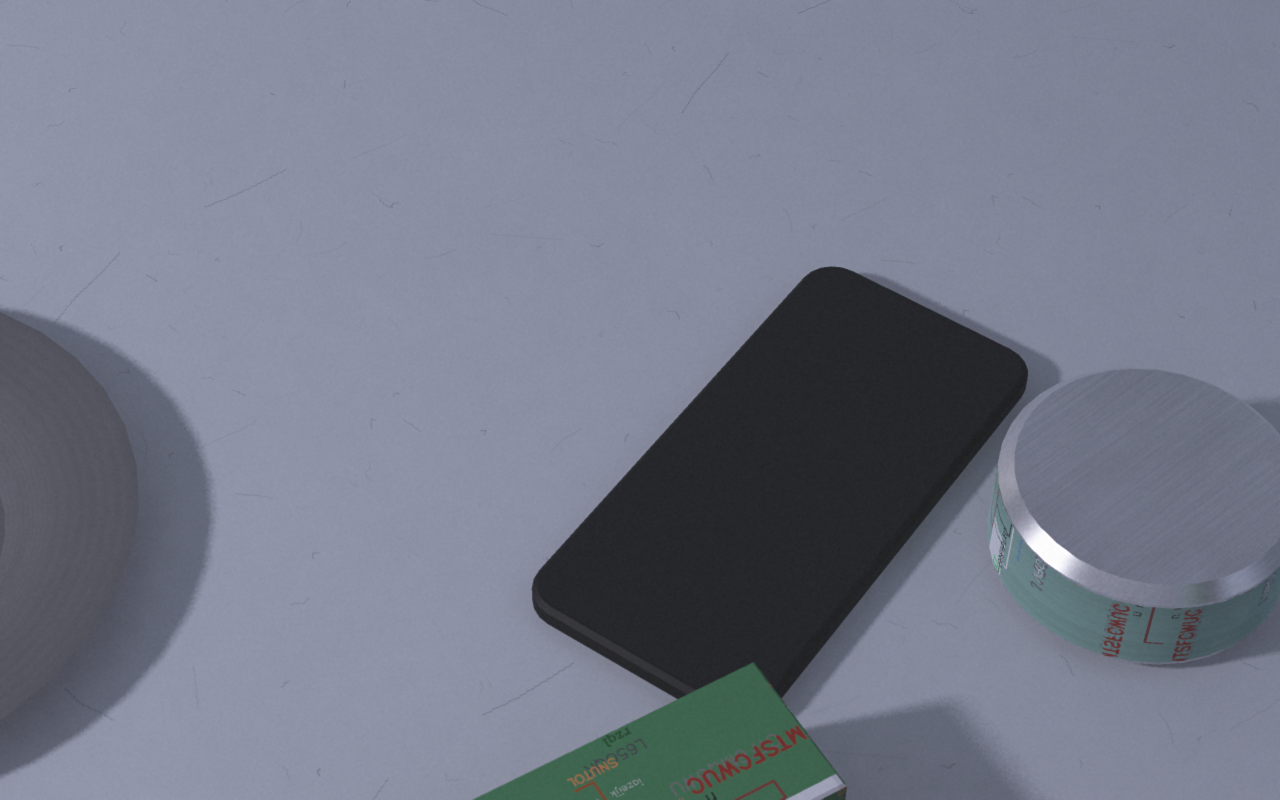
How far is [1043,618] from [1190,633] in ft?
0.133

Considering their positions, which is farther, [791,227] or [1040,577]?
[791,227]

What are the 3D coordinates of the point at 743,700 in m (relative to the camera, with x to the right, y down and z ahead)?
(0.026, 0.077, 0.682)

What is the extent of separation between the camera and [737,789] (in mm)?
665

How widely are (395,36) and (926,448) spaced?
25.0 cm

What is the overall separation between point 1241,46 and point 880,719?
30.7 cm

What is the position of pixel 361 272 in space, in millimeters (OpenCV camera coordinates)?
(-87, -40, 830)

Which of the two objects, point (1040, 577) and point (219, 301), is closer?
point (1040, 577)

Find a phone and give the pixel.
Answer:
(781, 488)

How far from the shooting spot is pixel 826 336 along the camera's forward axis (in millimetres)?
804

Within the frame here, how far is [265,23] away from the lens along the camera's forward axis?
0.905 metres

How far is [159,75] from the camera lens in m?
0.888

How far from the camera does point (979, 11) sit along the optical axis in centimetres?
91.4

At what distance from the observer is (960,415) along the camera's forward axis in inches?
30.86

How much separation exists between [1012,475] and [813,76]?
0.207 meters

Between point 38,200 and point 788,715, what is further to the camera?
point 38,200

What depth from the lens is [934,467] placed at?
2.529ft

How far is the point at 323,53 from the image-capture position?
896 millimetres
